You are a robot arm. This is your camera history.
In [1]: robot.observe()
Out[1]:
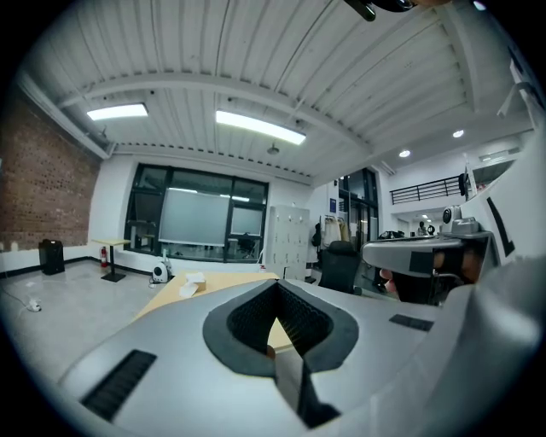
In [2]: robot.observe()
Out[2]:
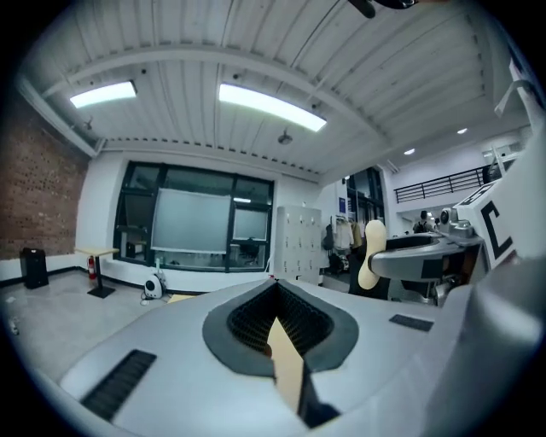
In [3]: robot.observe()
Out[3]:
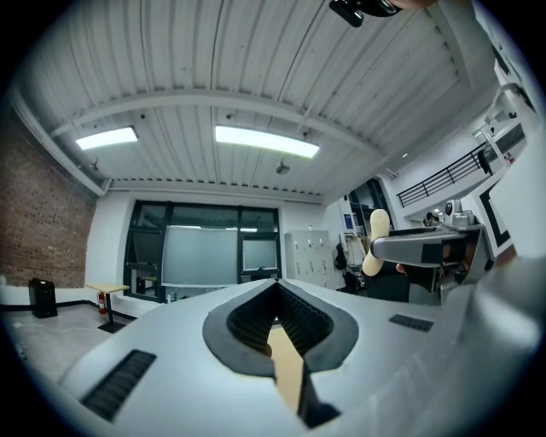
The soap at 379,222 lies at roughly 0.4 feet from the camera.
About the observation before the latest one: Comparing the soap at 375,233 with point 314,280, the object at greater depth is point 314,280.
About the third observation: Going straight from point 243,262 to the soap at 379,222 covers 8.9 feet.
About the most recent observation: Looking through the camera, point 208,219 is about 8.7 feet away.
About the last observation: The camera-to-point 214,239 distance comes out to 8.3 feet.
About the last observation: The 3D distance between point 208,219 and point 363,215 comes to 16.7 feet.
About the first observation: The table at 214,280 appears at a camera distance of 3.1 feet.
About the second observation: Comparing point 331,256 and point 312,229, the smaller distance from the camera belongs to point 312,229.
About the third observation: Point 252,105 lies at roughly 3.2 feet from the camera.
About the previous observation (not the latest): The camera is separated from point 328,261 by 9.8 feet.
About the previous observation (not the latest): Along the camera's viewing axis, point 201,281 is 6.9 feet out.
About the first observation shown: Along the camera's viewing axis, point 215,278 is 3.3 feet out.
